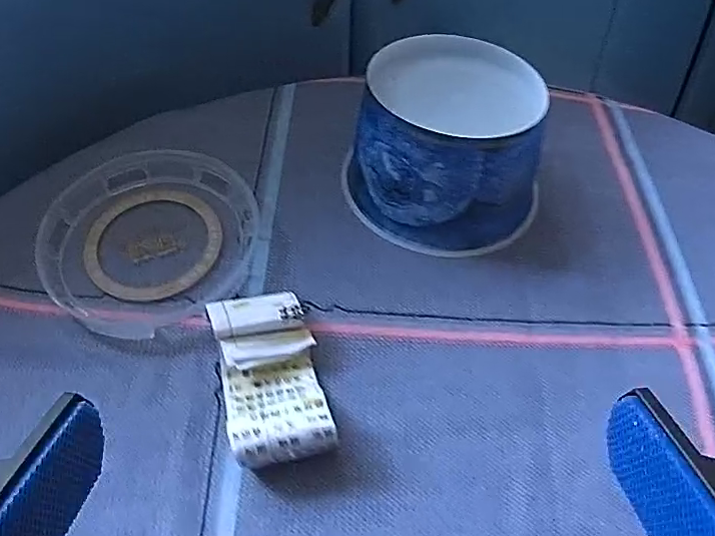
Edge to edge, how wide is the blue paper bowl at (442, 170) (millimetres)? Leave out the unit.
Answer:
69
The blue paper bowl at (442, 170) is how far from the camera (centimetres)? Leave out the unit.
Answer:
21.6
